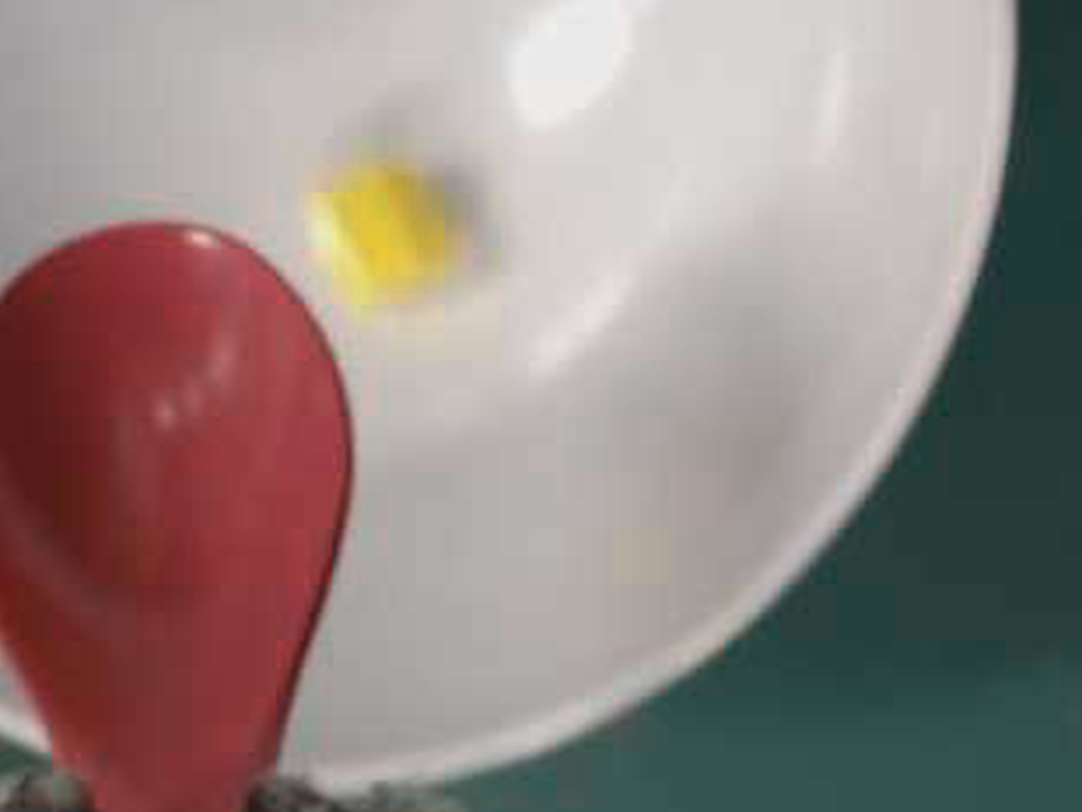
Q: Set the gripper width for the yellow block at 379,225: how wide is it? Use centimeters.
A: 1.7 centimeters, roughly.
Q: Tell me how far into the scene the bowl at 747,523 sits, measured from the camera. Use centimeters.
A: Looks like 23.8 centimeters.
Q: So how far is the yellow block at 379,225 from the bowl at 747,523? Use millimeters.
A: I'd say 72 millimeters.
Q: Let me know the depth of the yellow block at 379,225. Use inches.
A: 11.2 inches, roughly.
